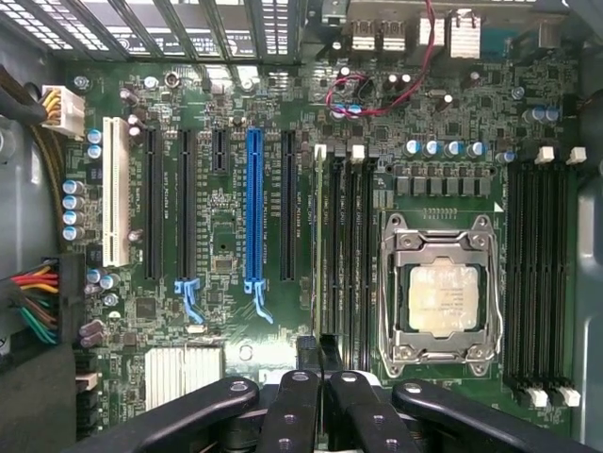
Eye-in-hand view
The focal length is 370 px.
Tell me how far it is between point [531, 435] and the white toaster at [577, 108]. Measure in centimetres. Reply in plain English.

This image doesn't seem to have a white toaster in it.

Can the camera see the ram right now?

Yes.

